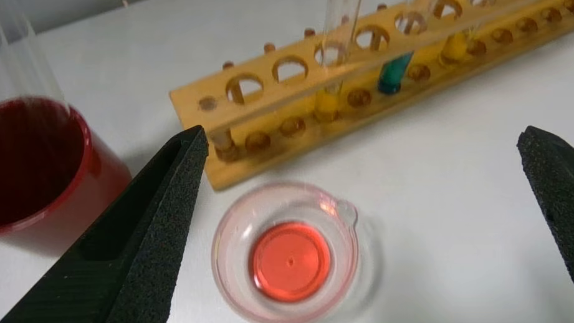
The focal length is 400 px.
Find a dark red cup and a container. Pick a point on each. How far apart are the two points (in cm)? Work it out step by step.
Dark red cup: at (10, 170), depth ≈ 24.8 cm
Container: at (287, 254), depth ≈ 28.5 cm
Gap across the image ≈ 17.9 cm
Depth gap = 28.5 − 24.8 = 3.7 cm
Distance = √(gap across the image² + depth gap²) = √(17.9² + 3.7²) = 18.3 cm
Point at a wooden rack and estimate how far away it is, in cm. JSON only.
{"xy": [409, 48], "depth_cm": 26.9}
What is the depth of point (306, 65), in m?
0.255
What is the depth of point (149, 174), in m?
0.095
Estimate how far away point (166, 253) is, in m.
0.090
